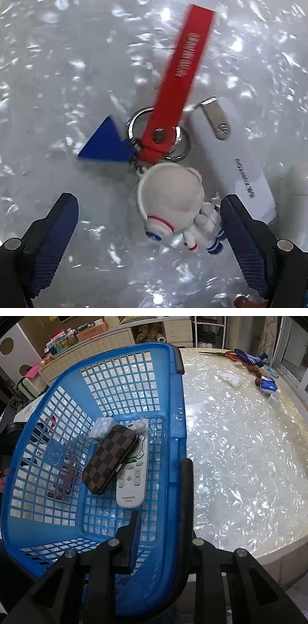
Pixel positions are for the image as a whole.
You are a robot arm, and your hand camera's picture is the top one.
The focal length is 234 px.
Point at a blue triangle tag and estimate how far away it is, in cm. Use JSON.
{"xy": [106, 146], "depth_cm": 12.1}
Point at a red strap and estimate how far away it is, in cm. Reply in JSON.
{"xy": [184, 73], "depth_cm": 11.4}
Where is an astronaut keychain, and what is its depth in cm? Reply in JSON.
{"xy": [171, 201], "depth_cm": 10.4}
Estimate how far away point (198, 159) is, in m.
0.128
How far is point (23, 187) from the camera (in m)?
0.120
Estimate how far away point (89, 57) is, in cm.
13.2
